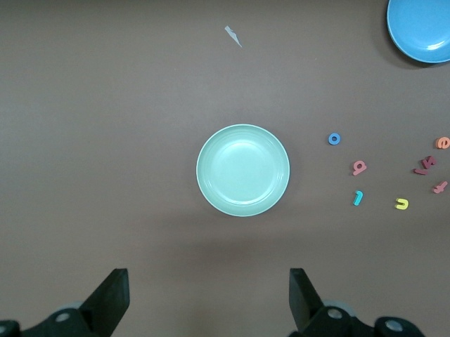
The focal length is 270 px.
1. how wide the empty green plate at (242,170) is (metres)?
Best guess: 0.198 metres.
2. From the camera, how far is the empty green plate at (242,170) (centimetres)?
Its depth is about 59.6 centimetres.
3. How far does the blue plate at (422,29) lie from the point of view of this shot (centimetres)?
Its depth is about 56.1 centimetres.
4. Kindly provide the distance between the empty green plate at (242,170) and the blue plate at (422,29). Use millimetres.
Approximately 474 millimetres.
